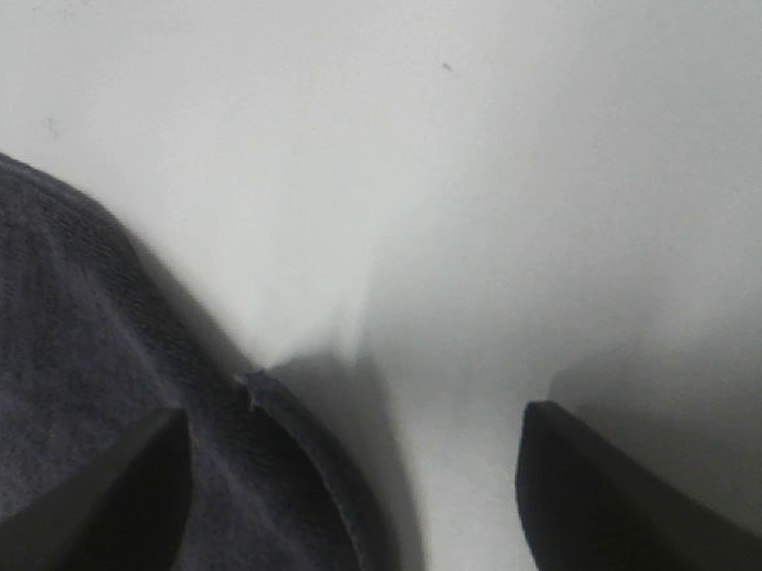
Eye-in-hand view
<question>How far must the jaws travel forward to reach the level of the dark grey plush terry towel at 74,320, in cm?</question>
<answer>7.5 centimetres</answer>
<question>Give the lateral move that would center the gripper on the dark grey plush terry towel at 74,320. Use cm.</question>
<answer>Left 8.1 centimetres</answer>
